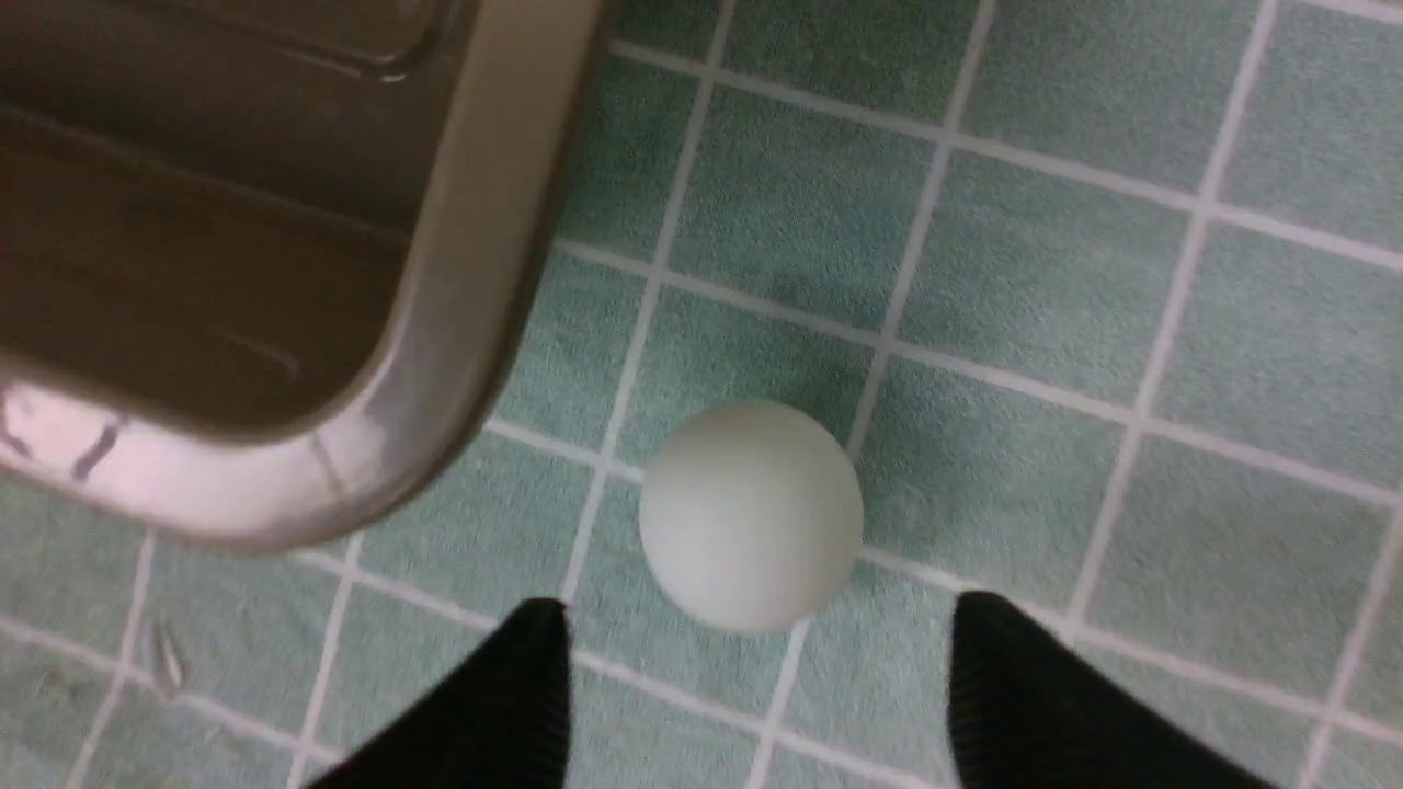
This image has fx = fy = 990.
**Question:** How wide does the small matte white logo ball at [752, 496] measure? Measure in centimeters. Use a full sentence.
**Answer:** Edge to edge, the small matte white logo ball at [752, 496] spans 3.9 cm.

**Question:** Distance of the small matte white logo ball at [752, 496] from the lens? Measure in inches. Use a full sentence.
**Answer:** Along the camera's viewing axis, the small matte white logo ball at [752, 496] is 6.6 in out.

